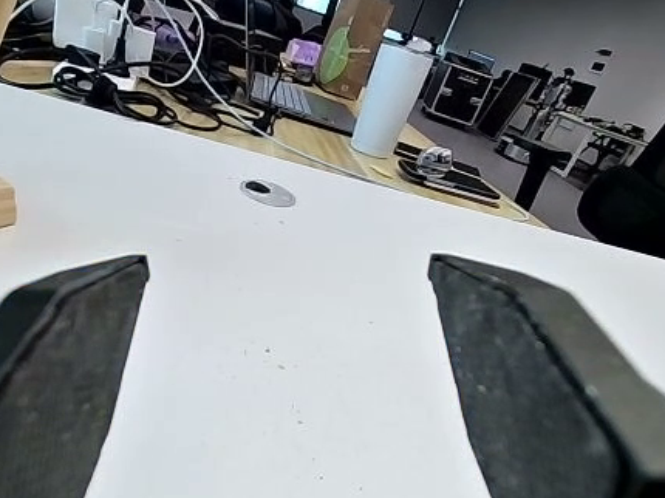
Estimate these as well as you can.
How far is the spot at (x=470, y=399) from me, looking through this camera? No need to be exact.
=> 9 centimeters
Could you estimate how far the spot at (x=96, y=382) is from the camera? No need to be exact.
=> 8 centimeters
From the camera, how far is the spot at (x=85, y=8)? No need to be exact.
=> 60 centimeters
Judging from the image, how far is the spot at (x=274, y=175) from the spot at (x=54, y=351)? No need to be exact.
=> 46 centimeters
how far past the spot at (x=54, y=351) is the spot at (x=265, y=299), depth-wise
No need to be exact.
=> 23 centimeters
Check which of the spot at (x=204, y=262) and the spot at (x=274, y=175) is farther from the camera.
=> the spot at (x=274, y=175)
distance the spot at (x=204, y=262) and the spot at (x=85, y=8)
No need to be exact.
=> 50 centimeters
